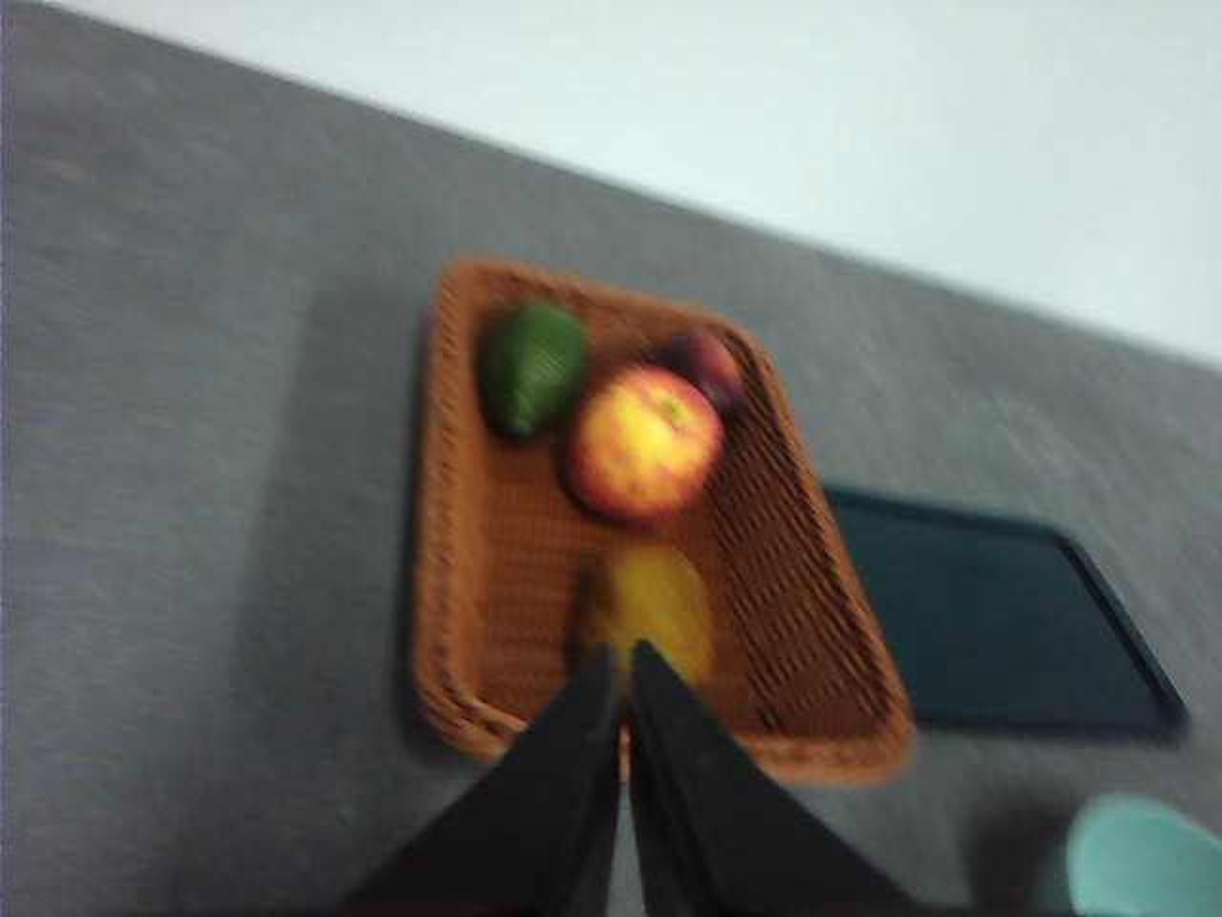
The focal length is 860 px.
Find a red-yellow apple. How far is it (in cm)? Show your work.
Position in the image: (646, 438)
Edges: (609, 515), (678, 377)
Size in pixels = √((678 − 609)² + (515 − 377)²) = 154 px
Actual size ≈ 7.6 cm
Distance = focal length × actual size ÷ size in pixels = 860 × 7.6 ÷ 154 = 42.4 cm
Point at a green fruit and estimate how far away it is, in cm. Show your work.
Position in the image: (531, 358)
Edges: (480, 368), (585, 368)
Size in pixels = 585 − 480 = 105 px
Actual size ≈ 5.2 cm
Distance = focal length × actual size ÷ size in pixels = 860 × 5.2 ÷ 105 = 42.6 cm
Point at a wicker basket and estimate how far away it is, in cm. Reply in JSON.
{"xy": [808, 692], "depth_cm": 37.3}
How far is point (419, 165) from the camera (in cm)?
64.8
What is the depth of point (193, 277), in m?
0.464
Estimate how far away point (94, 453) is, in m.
0.363
